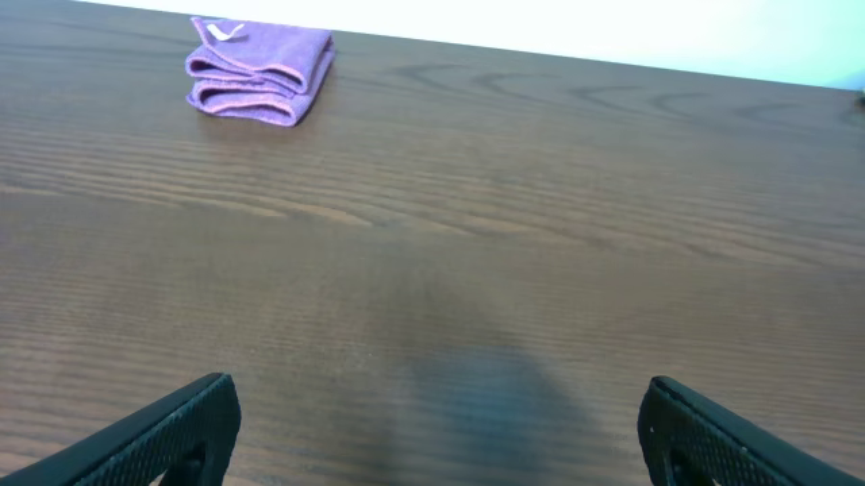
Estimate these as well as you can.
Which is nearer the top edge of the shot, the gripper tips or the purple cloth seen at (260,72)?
the purple cloth seen at (260,72)
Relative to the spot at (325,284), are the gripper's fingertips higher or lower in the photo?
lower
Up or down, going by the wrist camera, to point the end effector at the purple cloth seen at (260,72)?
up
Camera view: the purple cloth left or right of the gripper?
left
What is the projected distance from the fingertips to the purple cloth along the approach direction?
33.4 cm
